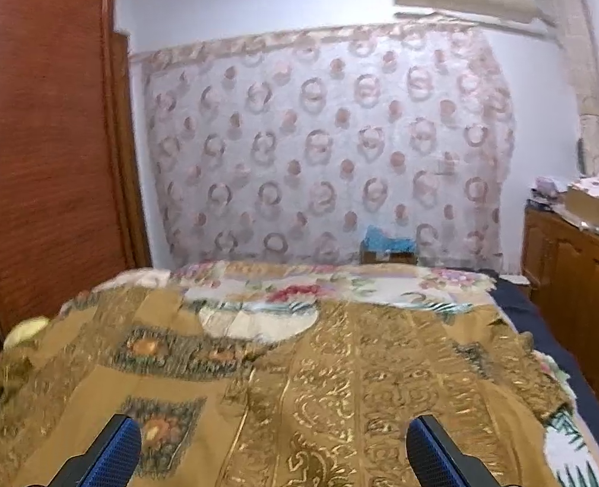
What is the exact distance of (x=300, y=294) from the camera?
4.390 ft

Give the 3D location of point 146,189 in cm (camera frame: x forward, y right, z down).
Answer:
(233.4, -101.0, -39.5)

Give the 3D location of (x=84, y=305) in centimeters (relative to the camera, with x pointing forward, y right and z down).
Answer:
(47.2, -31.5, 7.9)

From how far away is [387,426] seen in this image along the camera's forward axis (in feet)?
0.873

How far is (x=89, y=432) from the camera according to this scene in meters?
0.268

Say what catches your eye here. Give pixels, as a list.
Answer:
- floral bedsheet [306,289]

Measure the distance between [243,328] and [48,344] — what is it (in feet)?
0.884

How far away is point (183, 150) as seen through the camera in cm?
225.4

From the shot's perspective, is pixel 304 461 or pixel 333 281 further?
pixel 333 281

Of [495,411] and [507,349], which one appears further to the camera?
[507,349]

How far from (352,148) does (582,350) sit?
5.339 feet

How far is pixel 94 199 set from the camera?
1.196 meters

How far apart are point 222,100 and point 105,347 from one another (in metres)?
2.039

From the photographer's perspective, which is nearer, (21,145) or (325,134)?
(21,145)

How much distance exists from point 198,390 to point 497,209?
2.146 meters

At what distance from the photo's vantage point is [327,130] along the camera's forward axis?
211.8 centimetres

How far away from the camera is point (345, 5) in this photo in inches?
74.85

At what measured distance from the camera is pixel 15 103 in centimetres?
78.3
